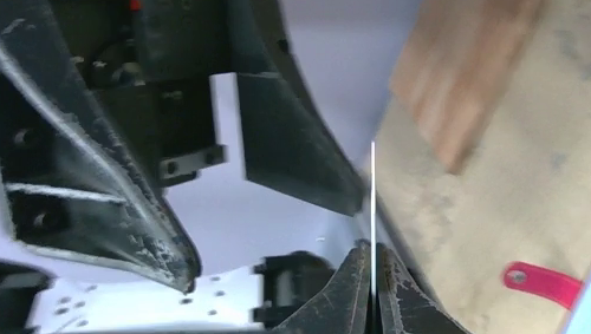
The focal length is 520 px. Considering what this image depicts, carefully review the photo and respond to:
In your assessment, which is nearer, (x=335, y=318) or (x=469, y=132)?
(x=335, y=318)

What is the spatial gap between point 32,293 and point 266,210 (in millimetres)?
372

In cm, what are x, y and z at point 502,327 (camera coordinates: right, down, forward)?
(16.2, 12.7, 38.0)

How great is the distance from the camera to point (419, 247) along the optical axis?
0.53 metres

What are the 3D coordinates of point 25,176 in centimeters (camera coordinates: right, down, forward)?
(-9.1, 0.3, 19.2)

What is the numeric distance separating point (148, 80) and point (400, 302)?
0.16 metres

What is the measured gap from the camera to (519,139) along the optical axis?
1.322ft

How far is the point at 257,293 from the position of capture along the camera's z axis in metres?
0.47

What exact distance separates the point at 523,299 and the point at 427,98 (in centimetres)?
25.8

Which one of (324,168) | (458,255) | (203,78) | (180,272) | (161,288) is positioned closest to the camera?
(180,272)

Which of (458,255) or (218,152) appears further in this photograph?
(458,255)

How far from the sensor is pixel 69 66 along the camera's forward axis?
17.6cm

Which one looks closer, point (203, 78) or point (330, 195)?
point (330, 195)

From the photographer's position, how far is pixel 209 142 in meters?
0.26

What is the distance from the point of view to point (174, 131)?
0.24m

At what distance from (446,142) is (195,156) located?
315 mm

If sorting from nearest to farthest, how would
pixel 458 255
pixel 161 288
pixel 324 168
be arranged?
pixel 324 168 < pixel 458 255 < pixel 161 288

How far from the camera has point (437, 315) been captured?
8.8cm

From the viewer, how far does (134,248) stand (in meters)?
0.17

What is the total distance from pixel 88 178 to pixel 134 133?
0.04m

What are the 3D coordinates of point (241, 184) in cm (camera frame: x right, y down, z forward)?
(-7.6, 2.6, 78.3)

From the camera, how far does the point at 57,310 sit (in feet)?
1.58

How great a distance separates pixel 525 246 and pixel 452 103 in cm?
17.9
